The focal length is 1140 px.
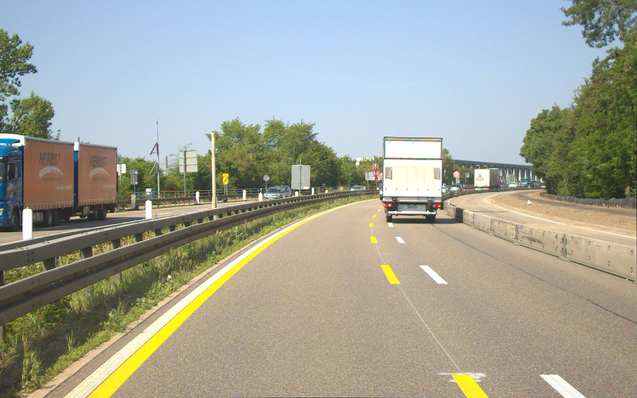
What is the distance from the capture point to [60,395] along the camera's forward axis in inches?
331

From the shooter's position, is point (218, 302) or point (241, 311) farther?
point (218, 302)

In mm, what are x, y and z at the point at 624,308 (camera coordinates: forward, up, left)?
(14460, -1434, -3922)

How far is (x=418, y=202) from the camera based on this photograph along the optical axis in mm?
43509

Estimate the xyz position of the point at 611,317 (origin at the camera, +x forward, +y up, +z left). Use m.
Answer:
(13.52, -1.45, -3.51)

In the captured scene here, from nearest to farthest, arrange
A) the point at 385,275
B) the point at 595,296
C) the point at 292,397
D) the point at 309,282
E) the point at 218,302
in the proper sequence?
1. the point at 292,397
2. the point at 218,302
3. the point at 595,296
4. the point at 309,282
5. the point at 385,275

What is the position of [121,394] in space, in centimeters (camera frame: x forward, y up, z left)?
(840, -147, 144)

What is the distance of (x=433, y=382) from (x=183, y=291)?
7436 millimetres

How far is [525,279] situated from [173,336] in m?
8.82

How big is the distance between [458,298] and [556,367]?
5754 mm

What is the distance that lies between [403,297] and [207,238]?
800cm

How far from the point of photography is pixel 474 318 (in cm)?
1339

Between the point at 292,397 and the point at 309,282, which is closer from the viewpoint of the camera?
the point at 292,397

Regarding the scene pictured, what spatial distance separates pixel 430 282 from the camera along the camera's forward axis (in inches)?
724

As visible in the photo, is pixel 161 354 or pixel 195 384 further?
pixel 161 354

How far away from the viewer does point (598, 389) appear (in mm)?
8632

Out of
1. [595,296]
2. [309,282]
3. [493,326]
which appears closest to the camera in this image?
[493,326]

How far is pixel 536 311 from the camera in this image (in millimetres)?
14084

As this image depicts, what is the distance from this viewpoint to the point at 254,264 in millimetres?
22397

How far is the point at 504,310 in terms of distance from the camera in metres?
14.2

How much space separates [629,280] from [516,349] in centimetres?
824

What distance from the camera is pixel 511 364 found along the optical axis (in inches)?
392

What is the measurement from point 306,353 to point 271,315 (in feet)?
10.0
